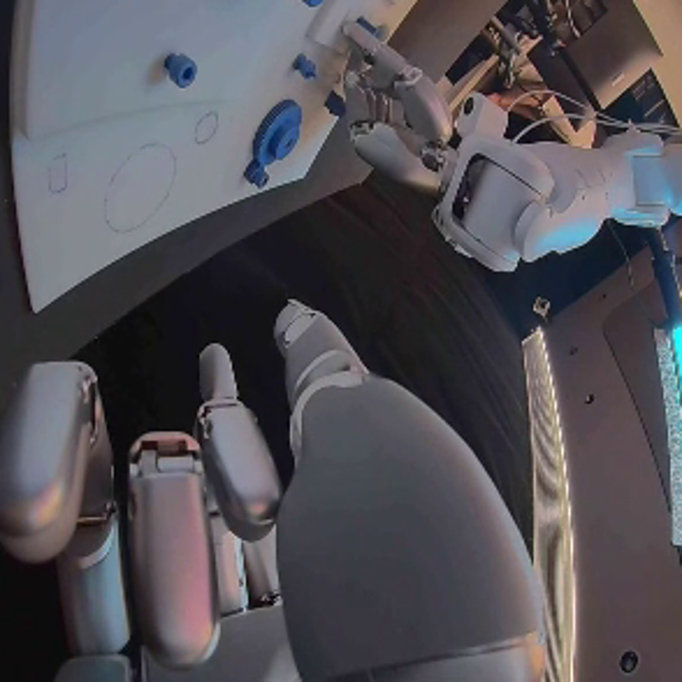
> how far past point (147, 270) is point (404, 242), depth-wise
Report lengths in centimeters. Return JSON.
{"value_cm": 161}
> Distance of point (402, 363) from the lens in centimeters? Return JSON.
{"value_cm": 132}
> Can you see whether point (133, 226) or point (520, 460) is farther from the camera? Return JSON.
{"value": "point (520, 460)"}
